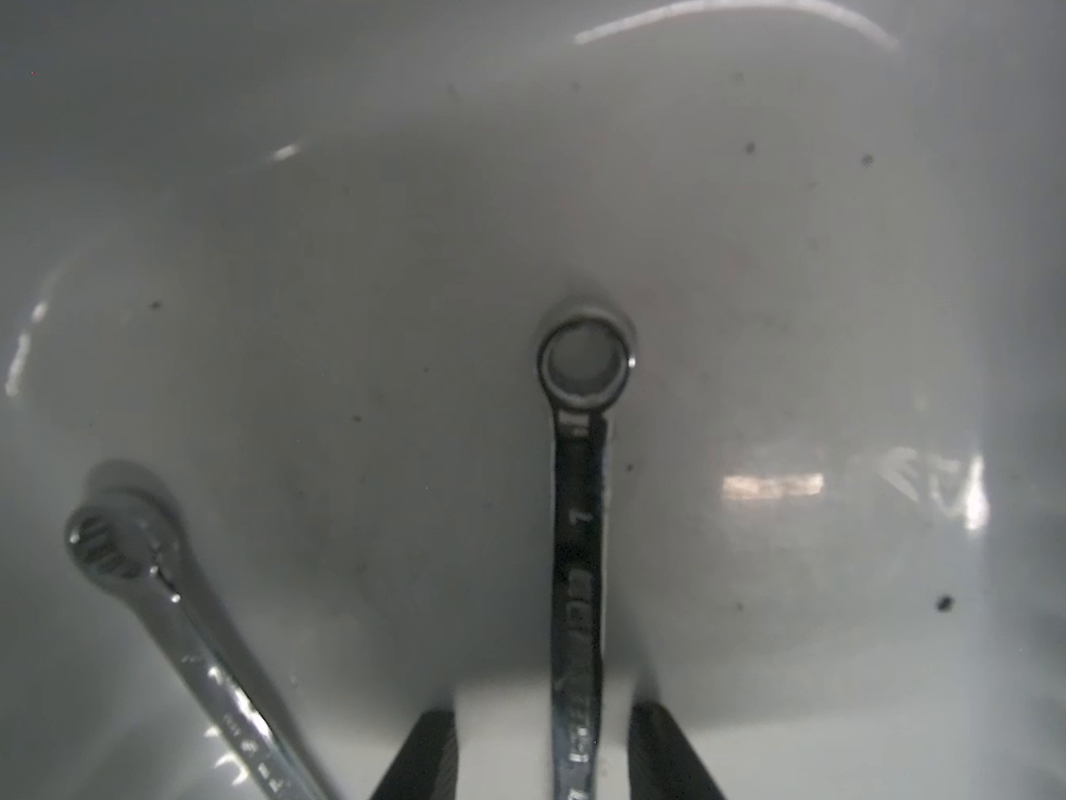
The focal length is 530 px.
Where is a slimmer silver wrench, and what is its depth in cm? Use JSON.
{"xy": [127, 542], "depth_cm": 8.1}
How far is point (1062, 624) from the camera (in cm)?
8.1
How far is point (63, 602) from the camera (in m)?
0.084
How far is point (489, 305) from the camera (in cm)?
6.8
